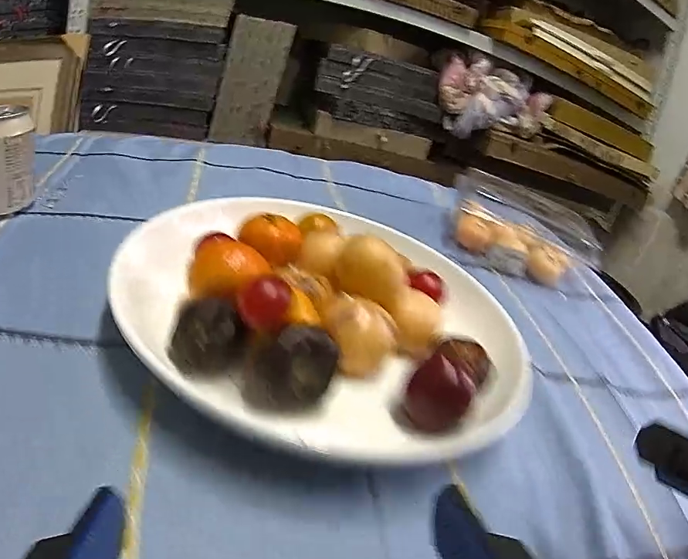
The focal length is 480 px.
Operator: Which has more distance from the camera: the spot at pixel (25, 526) or the spot at pixel (106, 528)?
[A] the spot at pixel (25, 526) [B] the spot at pixel (106, 528)
Robot: [A]
Operator: What's the z-distance of the spot at pixel (476, 306) from the camera?
[A] 22.2 inches [B] 36.7 inches [C] 13.4 inches
Robot: [C]
Operator: What depth does the camera see the spot at pixel (521, 53) at?
[A] 51.5 inches [B] 76.3 inches
Robot: [A]
Operator: I want the depth gap: how far behind the spot at pixel (180, 462) is the spot at pixel (506, 15)?
[A] 16.1 inches [B] 42.4 inches [C] 68.9 inches [D] 26.1 inches
Robot: [B]
Operator: depth from camera for the spot at pixel (141, 374)
[A] 8.9 inches [B] 31.5 inches [C] 16.8 inches
Robot: [A]
Operator: The spot at pixel (506, 15) and the spot at pixel (521, 53): distance?
[A] 5.2 inches [B] 21.6 inches [C] 10.6 inches [D] 44.1 inches
Robot: [A]
